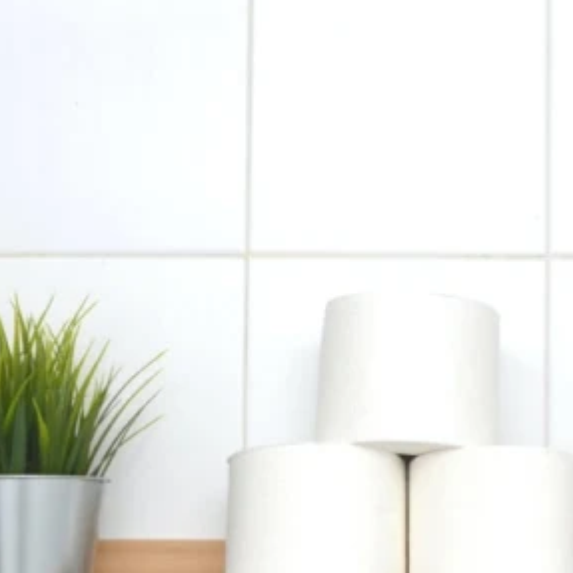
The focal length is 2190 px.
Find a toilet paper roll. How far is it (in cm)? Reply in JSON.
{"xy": [408, 372], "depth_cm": 136.7}
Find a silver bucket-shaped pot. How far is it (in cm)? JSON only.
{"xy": [26, 534], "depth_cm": 138.3}
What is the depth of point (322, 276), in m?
1.487
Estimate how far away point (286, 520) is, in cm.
135.4
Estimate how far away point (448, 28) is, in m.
1.496
